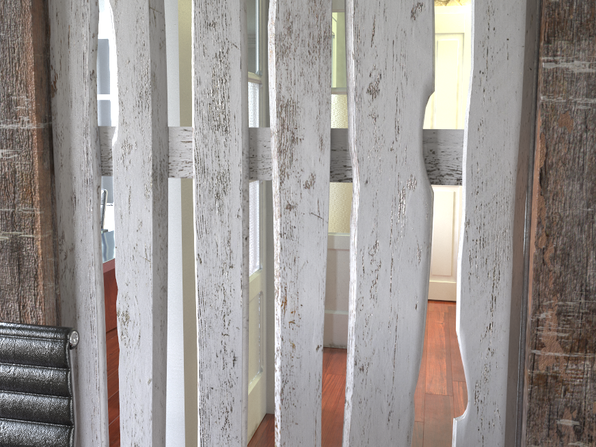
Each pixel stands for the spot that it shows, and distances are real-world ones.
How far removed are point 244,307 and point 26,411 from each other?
1.58ft

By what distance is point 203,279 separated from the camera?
1420 mm

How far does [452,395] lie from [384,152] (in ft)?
7.42

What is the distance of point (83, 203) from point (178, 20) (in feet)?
1.82

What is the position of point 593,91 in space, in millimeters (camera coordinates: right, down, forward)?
(565, -252, 1128)

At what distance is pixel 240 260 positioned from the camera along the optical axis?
1392 millimetres

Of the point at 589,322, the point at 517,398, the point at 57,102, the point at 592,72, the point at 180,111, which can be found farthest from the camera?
the point at 180,111

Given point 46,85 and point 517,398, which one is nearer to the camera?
point 517,398

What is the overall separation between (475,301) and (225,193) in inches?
23.4

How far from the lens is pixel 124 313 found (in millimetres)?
1481

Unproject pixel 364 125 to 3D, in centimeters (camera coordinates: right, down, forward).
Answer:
(14, -21, 128)

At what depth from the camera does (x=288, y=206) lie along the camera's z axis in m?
1.35

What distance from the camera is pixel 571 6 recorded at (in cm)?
111

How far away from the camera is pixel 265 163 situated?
1.36 metres

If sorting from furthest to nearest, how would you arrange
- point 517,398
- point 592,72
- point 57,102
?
1. point 57,102
2. point 517,398
3. point 592,72

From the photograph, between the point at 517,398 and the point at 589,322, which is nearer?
the point at 589,322

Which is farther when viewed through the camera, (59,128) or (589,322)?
(59,128)

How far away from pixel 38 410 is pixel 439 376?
2.64 metres

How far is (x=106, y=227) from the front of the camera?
16.5 ft

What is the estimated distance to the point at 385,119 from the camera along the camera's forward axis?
127 cm

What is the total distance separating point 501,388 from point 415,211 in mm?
421

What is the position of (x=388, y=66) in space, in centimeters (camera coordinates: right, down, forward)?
(19, -33, 125)

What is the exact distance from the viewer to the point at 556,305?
1.21 m
